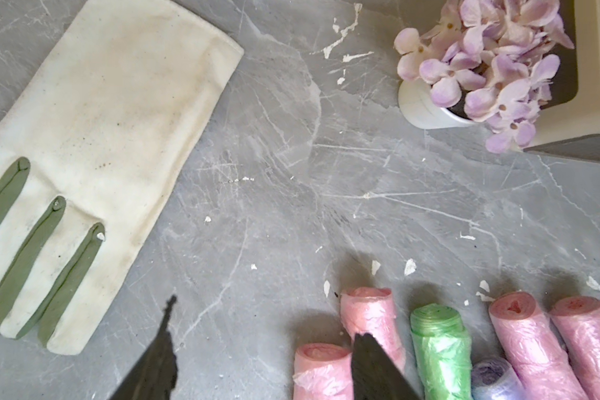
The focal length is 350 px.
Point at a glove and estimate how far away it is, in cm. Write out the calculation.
Pixel: (44, 214)
Opposite edges: (4, 118), (160, 212)
Apparent span = sqrt((160 - 4)^2 + (212 - 118)^2) = 182 px
Actual span: about 13.2 cm
Depth = focal length * actual span / apparent span = 350 * 13.2 / 182 = 25.4 cm
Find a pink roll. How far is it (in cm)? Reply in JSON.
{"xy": [582, 322], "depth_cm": 26.3}
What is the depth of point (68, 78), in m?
0.27
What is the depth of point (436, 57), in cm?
22.6
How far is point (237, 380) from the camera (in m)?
0.26
